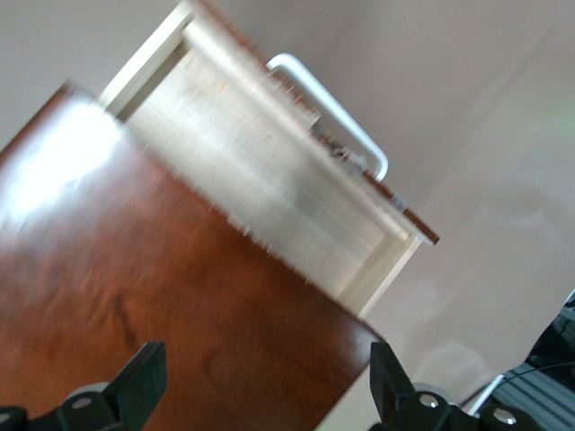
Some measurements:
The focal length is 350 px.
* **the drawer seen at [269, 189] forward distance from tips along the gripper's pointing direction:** 21.0 cm
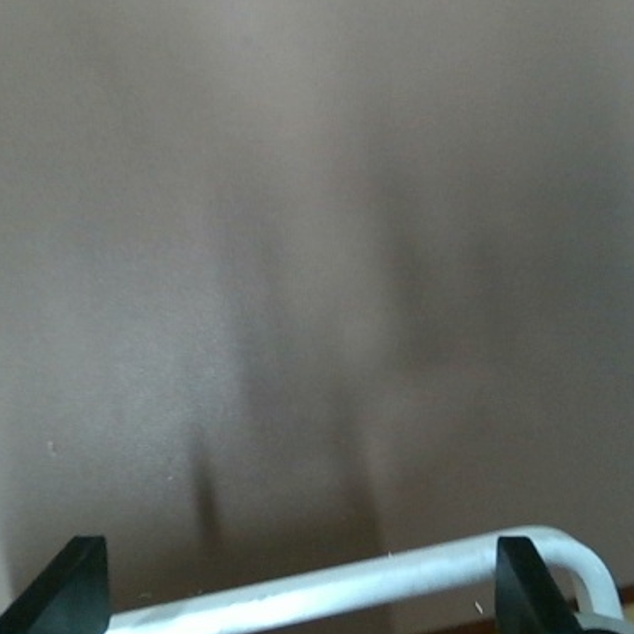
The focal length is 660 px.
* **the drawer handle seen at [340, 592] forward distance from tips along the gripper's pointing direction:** 1.4 cm
